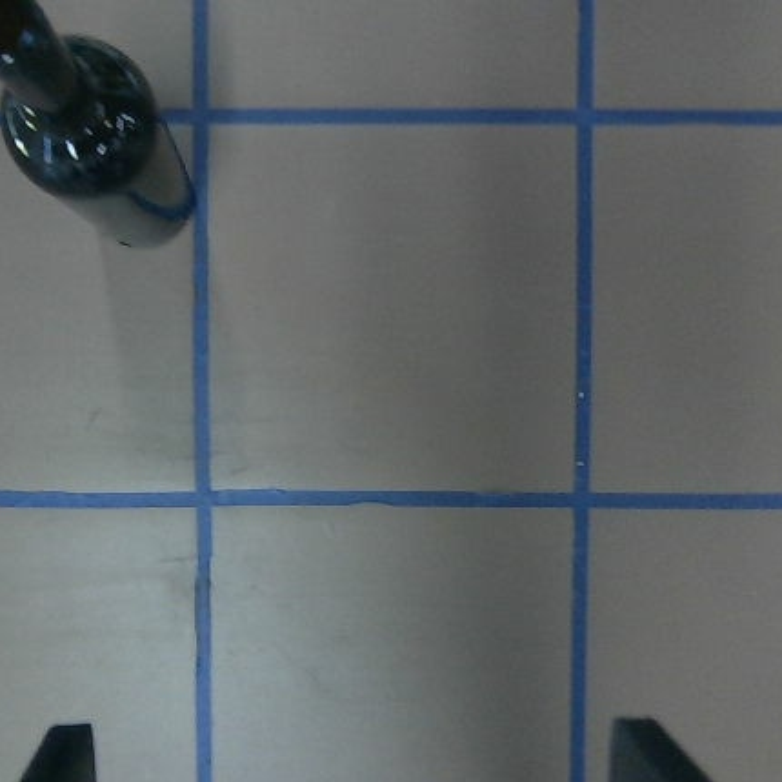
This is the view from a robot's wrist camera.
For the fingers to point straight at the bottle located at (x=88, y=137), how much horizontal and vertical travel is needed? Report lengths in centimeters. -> 9.0 left, 15.9 up
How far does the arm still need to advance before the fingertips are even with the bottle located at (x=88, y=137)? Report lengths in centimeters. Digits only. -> 19.2
